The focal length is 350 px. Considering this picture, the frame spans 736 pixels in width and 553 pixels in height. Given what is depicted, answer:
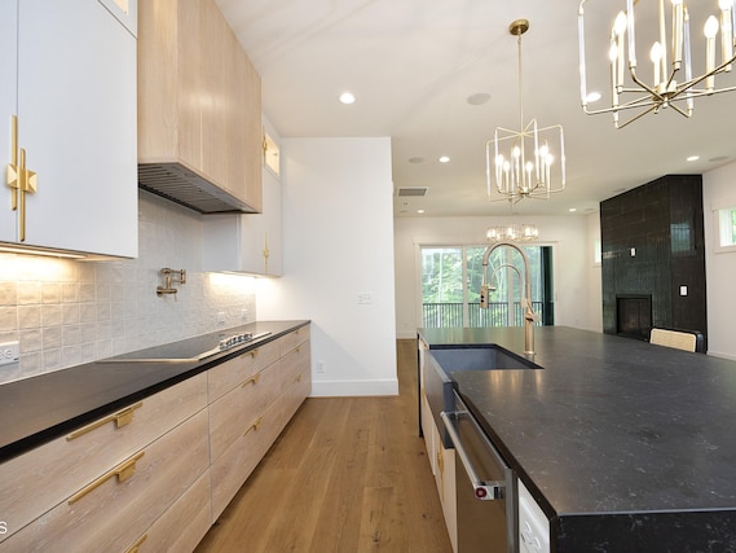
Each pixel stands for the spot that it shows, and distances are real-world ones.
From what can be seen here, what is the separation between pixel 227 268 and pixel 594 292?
8.42m

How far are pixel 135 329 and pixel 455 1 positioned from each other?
2.57 meters

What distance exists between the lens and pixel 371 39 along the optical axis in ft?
7.48

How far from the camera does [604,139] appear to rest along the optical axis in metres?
3.92

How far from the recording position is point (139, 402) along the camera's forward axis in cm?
117

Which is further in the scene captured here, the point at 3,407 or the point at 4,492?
the point at 3,407

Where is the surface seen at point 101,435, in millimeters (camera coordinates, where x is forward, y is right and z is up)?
(1028, -769, -461)

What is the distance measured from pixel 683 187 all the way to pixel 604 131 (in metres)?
2.91

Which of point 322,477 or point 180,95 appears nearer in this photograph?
point 180,95

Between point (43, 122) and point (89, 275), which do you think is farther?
point (89, 275)

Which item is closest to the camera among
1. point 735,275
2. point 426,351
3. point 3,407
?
point 3,407

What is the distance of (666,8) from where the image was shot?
2.09 metres

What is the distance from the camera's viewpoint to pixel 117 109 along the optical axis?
4.61 feet

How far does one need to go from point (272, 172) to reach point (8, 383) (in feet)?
8.46

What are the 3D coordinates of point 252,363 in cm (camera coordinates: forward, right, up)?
(215, -70, -53)

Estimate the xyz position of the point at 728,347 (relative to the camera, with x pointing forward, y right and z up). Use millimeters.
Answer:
(4889, 5295, -1043)

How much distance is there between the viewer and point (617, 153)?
440 centimetres

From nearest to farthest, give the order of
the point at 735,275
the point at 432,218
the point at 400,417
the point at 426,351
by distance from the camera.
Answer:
the point at 426,351
the point at 400,417
the point at 735,275
the point at 432,218

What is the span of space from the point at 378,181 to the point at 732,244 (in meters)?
5.35

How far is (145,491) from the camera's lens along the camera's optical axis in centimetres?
119

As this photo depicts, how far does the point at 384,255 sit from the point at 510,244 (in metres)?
2.08

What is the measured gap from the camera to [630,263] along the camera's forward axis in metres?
6.22

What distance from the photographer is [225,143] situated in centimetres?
204
